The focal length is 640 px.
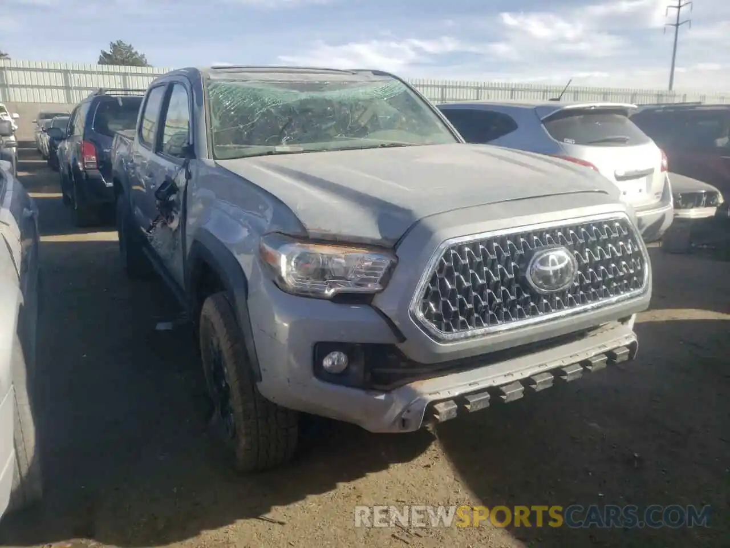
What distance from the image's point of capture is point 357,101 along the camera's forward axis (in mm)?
4230

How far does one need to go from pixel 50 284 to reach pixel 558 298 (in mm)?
5351

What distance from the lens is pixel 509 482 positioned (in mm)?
3043

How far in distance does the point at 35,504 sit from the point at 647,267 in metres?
3.01

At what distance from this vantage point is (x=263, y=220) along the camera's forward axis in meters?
2.69

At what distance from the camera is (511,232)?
2617 millimetres

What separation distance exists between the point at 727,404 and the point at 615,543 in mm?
1606

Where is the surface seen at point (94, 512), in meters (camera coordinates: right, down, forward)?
(-1.21, 1.06, 2.86)

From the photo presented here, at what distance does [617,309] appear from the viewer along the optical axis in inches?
117

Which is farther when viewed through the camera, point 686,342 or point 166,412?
point 686,342

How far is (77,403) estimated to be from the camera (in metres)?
3.84

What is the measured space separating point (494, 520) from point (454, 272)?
1130 millimetres

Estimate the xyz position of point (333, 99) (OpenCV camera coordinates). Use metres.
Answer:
(-0.20, -1.13, 4.14)

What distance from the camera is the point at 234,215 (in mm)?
2949

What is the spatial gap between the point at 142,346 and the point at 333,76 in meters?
2.41

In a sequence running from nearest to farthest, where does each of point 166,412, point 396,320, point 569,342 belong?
point 396,320
point 569,342
point 166,412

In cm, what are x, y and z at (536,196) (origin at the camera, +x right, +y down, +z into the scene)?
(76, -34, 283)

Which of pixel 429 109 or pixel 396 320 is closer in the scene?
pixel 396 320

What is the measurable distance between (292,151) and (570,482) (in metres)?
2.29

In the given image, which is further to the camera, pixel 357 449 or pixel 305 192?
pixel 357 449

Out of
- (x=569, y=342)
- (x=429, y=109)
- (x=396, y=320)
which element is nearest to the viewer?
(x=396, y=320)

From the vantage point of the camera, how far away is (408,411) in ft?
8.21

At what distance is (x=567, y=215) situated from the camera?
279 centimetres
